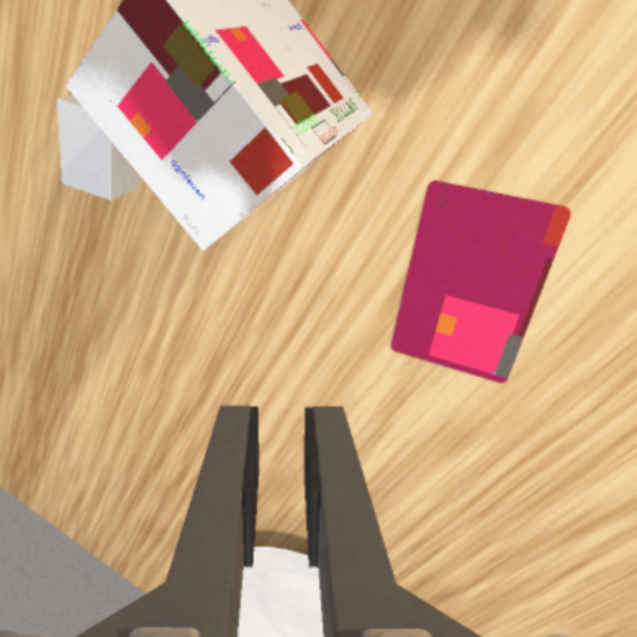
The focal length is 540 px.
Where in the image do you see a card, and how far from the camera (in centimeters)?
[475, 277], 23.2 centimeters

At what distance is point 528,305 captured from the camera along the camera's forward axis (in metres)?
0.231

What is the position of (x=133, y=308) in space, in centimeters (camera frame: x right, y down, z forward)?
(-10.9, -0.6, 31.0)

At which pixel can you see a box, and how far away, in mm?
(213,92), 142 mm

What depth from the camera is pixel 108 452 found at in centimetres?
39.1

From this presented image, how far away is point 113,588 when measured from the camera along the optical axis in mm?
2195

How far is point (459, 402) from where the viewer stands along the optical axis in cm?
26.8

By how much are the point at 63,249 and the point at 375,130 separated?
19.8 centimetres

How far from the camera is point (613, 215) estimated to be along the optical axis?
20.4 centimetres

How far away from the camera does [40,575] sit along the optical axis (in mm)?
2390

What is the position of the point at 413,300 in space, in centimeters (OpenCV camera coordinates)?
(4.3, -0.9, 24.7)

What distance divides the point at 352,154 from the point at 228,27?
0.084 meters

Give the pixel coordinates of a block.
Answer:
(90, 154)

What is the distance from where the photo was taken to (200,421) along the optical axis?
33.9 centimetres

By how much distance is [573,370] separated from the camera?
240mm
